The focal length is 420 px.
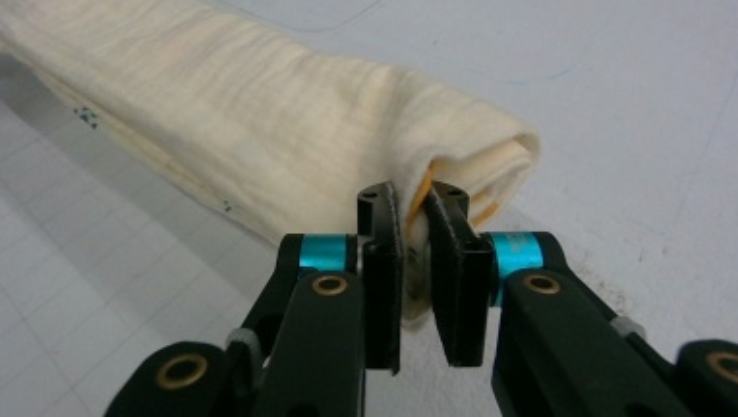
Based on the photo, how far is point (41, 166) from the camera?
8.11 inches

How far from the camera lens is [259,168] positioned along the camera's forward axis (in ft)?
0.397

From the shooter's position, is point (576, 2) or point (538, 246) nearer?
point (538, 246)

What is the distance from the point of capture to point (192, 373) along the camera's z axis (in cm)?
5.4

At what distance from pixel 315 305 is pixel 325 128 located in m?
0.073

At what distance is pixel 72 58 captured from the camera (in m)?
0.162

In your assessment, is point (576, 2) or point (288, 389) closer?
point (288, 389)

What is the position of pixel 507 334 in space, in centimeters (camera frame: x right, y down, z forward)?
(2.3, 2.1, 7.1)

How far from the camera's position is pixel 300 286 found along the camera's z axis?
0.069 meters

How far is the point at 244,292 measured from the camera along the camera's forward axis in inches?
6.23

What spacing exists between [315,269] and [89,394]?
0.370 ft

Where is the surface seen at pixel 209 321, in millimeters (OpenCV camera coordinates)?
(-58, 41, 152)

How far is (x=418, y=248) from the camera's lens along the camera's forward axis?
0.098 m

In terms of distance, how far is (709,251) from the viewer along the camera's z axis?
15.7 centimetres

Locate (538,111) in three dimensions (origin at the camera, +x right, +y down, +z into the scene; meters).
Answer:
(0.084, -0.049, 0.208)

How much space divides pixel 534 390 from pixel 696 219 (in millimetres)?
148

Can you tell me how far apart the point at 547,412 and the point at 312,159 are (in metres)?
0.086

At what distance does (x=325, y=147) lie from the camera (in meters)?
0.122

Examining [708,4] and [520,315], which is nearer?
[520,315]

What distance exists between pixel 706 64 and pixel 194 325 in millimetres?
279

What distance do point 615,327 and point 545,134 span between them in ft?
0.496

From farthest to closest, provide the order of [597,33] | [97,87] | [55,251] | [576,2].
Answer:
[576,2] → [597,33] → [55,251] → [97,87]

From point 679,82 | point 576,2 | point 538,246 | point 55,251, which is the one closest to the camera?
point 538,246
